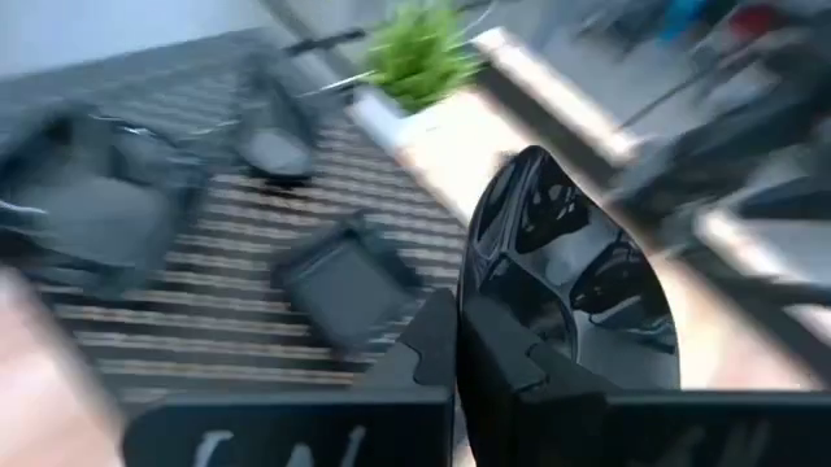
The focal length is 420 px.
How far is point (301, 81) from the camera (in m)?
0.315
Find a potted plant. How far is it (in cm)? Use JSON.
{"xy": [420, 64], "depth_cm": 40.4}
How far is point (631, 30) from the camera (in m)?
2.826
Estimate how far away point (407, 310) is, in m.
0.218
